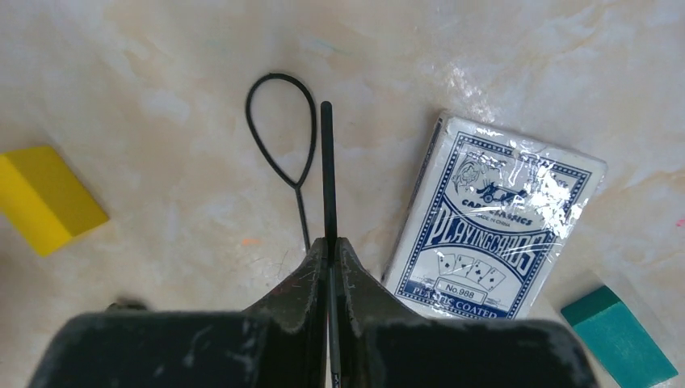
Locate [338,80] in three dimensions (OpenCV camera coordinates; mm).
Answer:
(-2, -52, 158)

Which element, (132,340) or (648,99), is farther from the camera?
(648,99)

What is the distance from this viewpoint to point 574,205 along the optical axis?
0.463 ft

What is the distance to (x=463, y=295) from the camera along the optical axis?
159 millimetres

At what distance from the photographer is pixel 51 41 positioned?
0.170m

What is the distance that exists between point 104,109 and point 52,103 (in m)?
0.030

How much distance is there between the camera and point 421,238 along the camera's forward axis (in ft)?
0.506

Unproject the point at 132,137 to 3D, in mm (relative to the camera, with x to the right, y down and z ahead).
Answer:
(-109, -30, 179)

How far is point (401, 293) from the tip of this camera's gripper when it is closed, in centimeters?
4.3

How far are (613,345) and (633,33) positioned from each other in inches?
5.46

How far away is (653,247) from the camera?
161 millimetres

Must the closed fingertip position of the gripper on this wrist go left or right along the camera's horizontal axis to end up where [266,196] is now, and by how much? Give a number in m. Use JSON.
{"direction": "left", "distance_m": 0.035}

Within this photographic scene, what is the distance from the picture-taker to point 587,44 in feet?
0.463

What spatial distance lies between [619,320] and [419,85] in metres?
0.142

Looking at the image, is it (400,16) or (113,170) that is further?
(113,170)

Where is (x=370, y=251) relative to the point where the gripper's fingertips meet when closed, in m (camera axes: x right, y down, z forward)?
(0.018, 0.008, 0.031)

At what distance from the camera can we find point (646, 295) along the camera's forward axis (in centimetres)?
16.8

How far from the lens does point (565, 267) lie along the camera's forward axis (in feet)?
0.555

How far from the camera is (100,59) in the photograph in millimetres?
169

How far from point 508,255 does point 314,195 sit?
3.67 inches

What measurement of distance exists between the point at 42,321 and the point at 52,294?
0.024 meters

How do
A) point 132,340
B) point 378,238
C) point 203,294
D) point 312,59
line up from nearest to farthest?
point 132,340 → point 312,59 → point 378,238 → point 203,294

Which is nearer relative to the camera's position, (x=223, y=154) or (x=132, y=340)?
(x=132, y=340)

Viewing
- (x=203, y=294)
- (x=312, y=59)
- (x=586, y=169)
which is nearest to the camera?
(x=586, y=169)

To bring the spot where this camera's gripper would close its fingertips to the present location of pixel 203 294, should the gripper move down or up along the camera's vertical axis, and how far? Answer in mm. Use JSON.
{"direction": "down", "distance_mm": 36}

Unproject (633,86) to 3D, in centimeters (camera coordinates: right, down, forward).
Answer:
(12.1, -4.6, 14.3)
